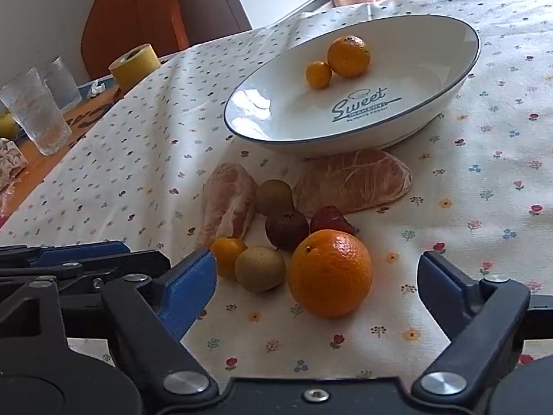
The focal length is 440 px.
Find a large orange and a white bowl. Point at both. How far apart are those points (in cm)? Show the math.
Large orange: at (330, 268), depth ≈ 19.5 cm
White bowl: at (422, 55), depth ≈ 36.5 cm
Offset in the image plane ≈ 15.9 cm
Depth offset = 36.5 - 19.5 = 17.0 cm
Distance = sqrt(offset in the image plane^2 + depth offset^2) = sqrt(15.9^2 + 17.0^2) = 23.3 cm
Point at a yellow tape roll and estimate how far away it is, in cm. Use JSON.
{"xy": [141, 60], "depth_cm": 64.3}
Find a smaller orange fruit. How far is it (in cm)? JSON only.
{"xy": [226, 249], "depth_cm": 24.5}
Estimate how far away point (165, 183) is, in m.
0.348
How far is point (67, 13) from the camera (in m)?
1.258
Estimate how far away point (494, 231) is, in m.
0.214
